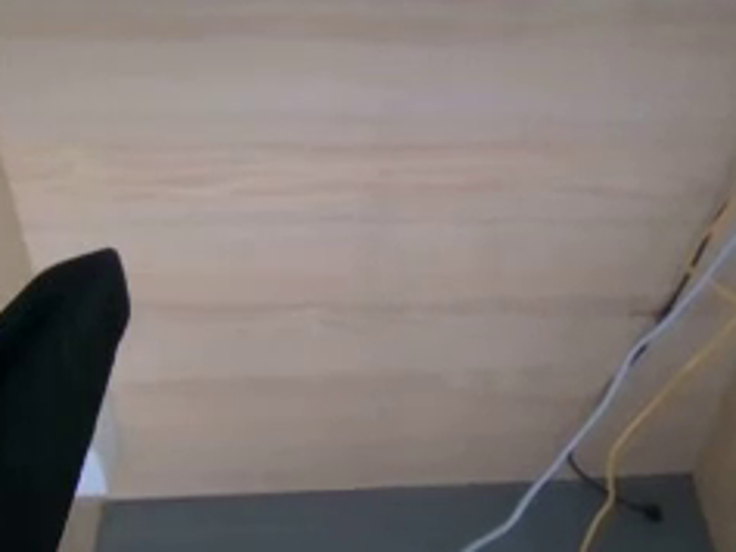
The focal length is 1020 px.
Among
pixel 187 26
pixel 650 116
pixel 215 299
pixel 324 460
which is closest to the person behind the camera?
pixel 187 26

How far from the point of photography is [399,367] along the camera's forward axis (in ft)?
3.631

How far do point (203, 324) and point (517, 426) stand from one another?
39.3 cm

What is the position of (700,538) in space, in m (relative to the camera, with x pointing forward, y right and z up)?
(1.203, 0.408, -0.320)

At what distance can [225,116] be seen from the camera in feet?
2.888

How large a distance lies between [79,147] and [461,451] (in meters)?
0.577

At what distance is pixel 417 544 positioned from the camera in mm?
1202

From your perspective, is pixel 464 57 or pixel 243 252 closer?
pixel 464 57

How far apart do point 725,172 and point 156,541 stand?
75.6cm

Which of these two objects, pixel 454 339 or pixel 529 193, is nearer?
pixel 529 193

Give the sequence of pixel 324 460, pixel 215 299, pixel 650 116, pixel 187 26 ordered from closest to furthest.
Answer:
1. pixel 187 26
2. pixel 650 116
3. pixel 215 299
4. pixel 324 460

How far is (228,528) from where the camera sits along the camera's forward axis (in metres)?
1.220

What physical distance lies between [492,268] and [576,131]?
173 mm

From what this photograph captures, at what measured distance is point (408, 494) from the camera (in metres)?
1.248

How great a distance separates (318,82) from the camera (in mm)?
863

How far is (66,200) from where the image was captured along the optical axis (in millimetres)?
923

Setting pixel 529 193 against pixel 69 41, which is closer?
pixel 69 41

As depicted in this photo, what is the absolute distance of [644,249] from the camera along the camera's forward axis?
3.334ft

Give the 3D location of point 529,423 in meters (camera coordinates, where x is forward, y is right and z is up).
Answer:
(1.195, 0.197, -0.177)

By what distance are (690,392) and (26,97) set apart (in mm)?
769

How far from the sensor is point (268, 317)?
1043mm

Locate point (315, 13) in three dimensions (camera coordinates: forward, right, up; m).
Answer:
(0.821, -0.036, 0.202)

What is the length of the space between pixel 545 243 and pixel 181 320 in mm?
364
